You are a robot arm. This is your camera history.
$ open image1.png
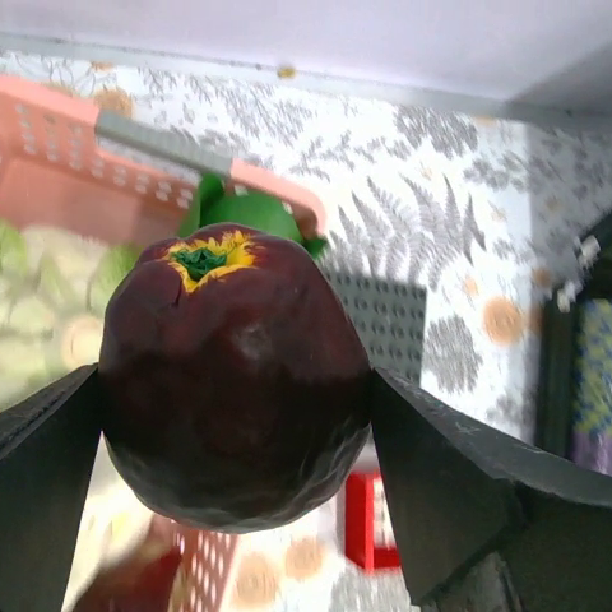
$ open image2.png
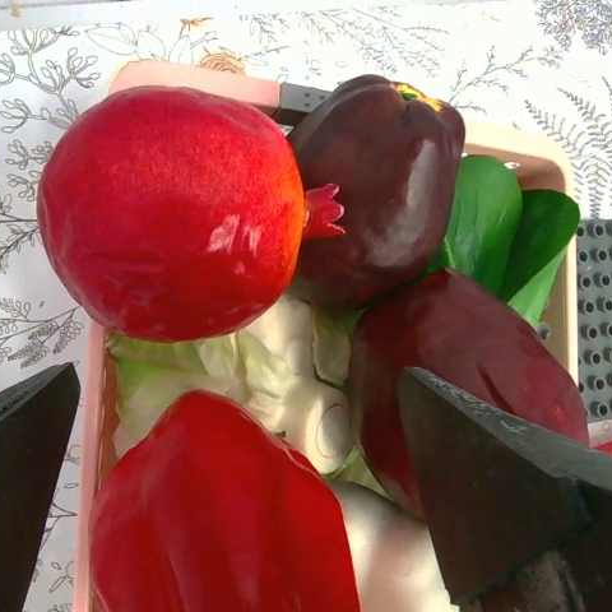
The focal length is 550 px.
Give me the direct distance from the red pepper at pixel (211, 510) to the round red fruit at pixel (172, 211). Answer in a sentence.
I'd say 7.4 cm.
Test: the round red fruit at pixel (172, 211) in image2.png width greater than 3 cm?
Yes
